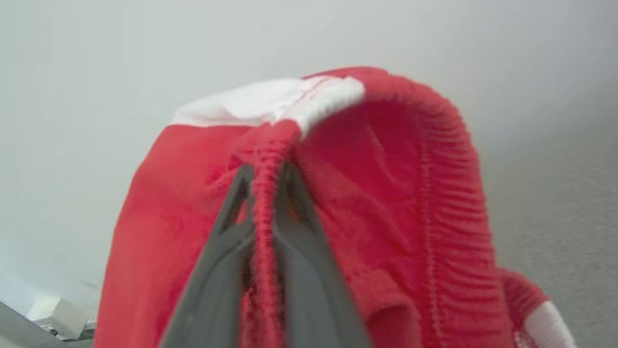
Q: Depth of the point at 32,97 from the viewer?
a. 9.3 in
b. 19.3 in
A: b
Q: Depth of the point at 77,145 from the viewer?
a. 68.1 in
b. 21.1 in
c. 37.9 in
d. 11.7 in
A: b
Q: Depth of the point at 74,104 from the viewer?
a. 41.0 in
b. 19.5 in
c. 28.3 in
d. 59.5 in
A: b
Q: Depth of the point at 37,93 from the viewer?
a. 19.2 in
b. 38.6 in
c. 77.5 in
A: a
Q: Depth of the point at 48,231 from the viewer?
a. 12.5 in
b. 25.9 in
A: b
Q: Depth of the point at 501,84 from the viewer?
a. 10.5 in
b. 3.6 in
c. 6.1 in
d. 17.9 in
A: d
